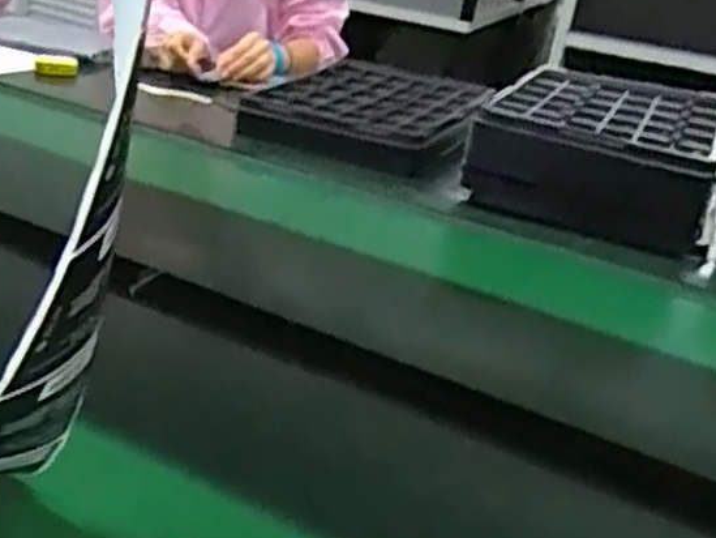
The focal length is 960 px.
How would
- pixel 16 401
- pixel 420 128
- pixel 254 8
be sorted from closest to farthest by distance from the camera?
1. pixel 16 401
2. pixel 420 128
3. pixel 254 8

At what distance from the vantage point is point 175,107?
1329 millimetres

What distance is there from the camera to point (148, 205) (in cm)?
90.6

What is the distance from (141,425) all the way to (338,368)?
15.0 centimetres

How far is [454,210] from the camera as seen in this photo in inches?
42.51

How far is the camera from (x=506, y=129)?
105.7 centimetres

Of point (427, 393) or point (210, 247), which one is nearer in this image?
point (427, 393)

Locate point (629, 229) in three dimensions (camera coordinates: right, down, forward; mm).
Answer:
(269, -39, 1039)

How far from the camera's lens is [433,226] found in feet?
3.551

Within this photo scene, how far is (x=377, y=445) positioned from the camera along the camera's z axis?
0.675m

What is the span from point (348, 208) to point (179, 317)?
0.380 meters

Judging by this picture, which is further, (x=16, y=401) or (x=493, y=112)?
(x=493, y=112)

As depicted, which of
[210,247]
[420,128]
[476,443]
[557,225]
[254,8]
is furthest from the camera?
[254,8]

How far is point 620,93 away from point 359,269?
46.8 centimetres

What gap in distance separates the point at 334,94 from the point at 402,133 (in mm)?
167

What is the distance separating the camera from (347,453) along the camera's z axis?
0.672m

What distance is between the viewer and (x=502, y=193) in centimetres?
107.0

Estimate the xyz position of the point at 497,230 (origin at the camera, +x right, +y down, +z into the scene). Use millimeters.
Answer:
(145, -40, 1073)

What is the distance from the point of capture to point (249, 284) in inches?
38.26

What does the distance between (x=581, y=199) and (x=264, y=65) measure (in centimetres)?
59.7

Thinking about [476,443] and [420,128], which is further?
[420,128]

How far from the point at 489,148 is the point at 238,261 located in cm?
29.9

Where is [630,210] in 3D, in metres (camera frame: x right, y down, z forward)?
(0.270, -0.057, 1.040)
